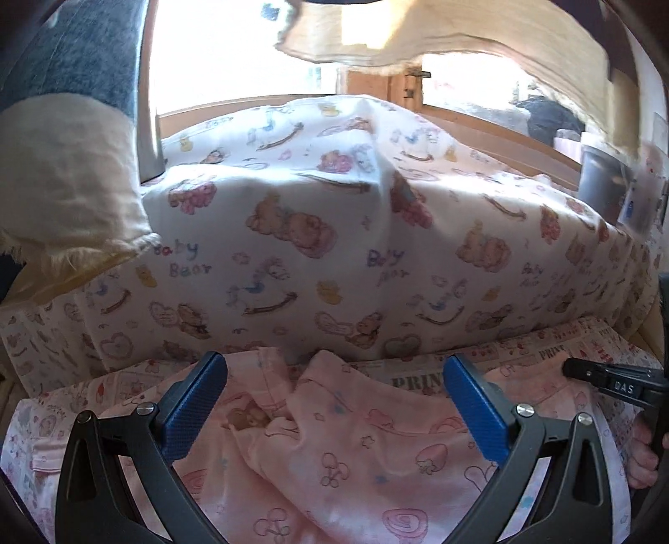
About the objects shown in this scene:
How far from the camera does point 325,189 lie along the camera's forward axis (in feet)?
0.421

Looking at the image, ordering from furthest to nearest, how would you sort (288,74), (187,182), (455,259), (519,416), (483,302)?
(288,74) → (483,302) → (455,259) → (187,182) → (519,416)

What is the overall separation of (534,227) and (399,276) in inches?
4.66

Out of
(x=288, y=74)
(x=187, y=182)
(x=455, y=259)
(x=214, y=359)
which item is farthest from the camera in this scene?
(x=288, y=74)

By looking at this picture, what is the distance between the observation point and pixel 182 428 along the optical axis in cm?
6.2

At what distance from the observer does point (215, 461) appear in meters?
0.114

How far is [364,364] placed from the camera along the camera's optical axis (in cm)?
19.0

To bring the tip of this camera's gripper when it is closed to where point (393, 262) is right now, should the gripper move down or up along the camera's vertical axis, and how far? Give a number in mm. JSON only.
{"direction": "up", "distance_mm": 45}

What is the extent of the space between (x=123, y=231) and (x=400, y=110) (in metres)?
0.210

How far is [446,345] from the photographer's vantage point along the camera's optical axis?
0.665 feet

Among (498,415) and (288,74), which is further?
(288,74)

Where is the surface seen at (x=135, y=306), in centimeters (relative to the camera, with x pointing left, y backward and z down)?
(15.0, -15.2, 2.1)

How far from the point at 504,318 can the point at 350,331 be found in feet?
0.483

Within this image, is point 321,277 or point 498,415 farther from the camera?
point 321,277

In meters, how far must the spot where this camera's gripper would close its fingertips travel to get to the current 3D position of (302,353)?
0.067

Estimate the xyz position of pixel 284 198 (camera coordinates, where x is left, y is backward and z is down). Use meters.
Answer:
(0.026, -0.129, -0.043)

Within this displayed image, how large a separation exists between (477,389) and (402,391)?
8.8 cm

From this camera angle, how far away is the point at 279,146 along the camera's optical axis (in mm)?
159

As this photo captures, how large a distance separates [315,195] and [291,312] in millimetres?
79

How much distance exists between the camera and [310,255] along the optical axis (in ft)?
0.483

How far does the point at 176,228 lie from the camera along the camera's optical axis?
12.8 cm

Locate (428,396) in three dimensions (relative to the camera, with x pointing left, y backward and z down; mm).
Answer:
(-64, -152, 78)

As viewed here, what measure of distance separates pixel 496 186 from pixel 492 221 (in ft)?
0.116

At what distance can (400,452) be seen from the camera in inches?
4.69

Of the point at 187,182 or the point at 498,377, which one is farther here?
the point at 498,377

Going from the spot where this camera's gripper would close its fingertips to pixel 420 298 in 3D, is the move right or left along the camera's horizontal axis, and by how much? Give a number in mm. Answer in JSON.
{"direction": "right", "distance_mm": 61}

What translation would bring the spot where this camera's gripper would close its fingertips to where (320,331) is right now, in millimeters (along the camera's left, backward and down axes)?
(9, -50, 2)
